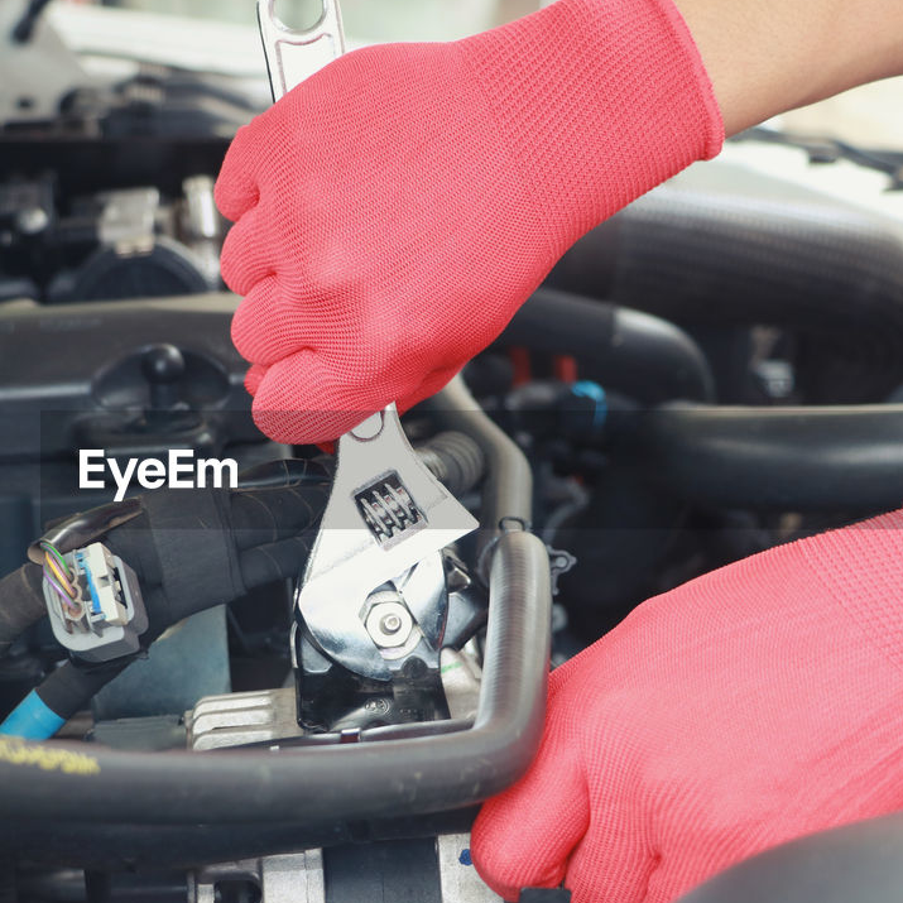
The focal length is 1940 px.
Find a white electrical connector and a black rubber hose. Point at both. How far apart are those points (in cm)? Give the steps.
White electrical connector: pixel (97, 605), depth ≈ 62.7 cm
Black rubber hose: pixel (222, 778), depth ≈ 52.4 cm
Difference in the image plane ≈ 5.9 cm
Depth difference = 62.7 − 52.4 = 10.3 cm
Straight-line distance = √(difference in the image plane² + depth difference²) = √(5.9² + 10.3²) = 11.9 cm
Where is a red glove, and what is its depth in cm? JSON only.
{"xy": [443, 193], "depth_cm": 67.3}
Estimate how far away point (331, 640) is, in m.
0.65
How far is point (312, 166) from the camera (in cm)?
66.6
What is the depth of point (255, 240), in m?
0.69
